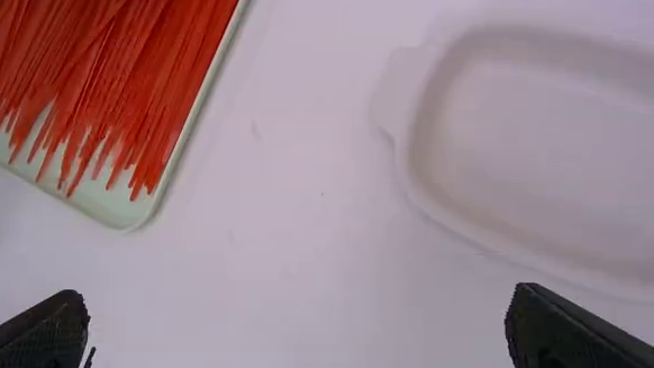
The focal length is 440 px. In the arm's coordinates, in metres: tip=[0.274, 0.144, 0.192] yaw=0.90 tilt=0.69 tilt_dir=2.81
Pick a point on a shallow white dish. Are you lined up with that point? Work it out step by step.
Shallow white dish: at (529, 146)
Where the gripper would land, going straight down: (384, 258)
Error right in the picture ≈ 0.101 m
Error up in the picture ≈ 0.074 m
Picture right, in the arm's axes = (cos(yaw), sin(yaw)) = (cos(0.90), sin(0.90)) = (0.622, 0.783)
Picture up, in the arm's axes = (-sin(yaw), cos(yaw)) = (-0.783, 0.622)
Move = error right × picture right + error up × picture up = 0.101 × (0.622, 0.783) + 0.074 × (-0.783, 0.622) = (0.005, 0.125) m
New position = tip + move = (0.274, 0.144) + (0.005, 0.125) = (0.279, 0.269) m
Length of the move = √(0.005² + 0.125²) = 0.125 m
Lined up (within 0.02 m)? 0.125 ≥ 0.02, so no
